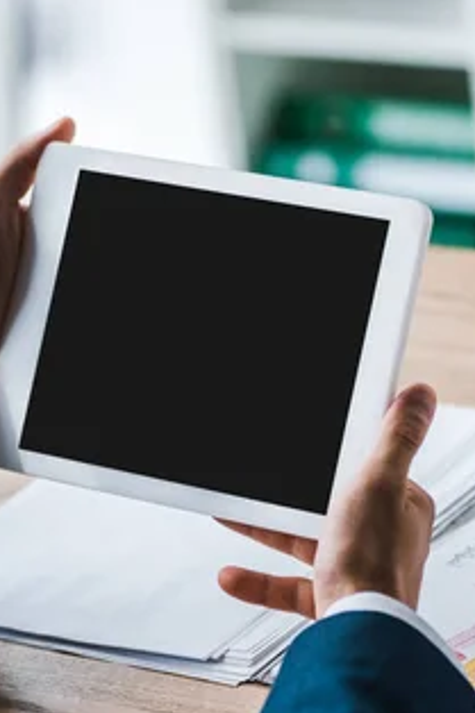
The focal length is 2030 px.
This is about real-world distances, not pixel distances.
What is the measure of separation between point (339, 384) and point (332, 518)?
105 mm

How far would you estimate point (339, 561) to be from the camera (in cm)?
106

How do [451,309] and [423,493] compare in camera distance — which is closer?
[423,493]

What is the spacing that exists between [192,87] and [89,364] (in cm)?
170

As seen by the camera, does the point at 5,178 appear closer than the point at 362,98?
Yes

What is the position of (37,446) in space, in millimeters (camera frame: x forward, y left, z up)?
(1257, 123, -55)

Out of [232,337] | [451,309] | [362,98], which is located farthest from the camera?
[362,98]

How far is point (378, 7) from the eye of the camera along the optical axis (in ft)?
9.01

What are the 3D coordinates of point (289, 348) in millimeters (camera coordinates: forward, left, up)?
(1181, -30, 5)

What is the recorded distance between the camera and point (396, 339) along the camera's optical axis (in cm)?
115

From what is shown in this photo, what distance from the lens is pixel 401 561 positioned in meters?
1.06

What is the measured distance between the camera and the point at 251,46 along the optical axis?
2768mm

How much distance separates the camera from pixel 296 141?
290cm

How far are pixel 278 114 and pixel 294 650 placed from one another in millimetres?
1990

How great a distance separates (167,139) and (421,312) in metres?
1.43

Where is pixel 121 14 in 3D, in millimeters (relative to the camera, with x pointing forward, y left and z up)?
(2943, 168, 496)

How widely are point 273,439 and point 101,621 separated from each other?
15 cm

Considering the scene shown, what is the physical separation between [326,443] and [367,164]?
65.8 inches

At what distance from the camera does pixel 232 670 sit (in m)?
1.15

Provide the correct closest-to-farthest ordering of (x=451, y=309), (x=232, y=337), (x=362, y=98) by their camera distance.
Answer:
(x=232, y=337) < (x=451, y=309) < (x=362, y=98)

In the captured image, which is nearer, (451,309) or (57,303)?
(57,303)

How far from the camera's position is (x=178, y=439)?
3.96 ft

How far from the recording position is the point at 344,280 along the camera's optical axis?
1.17 m
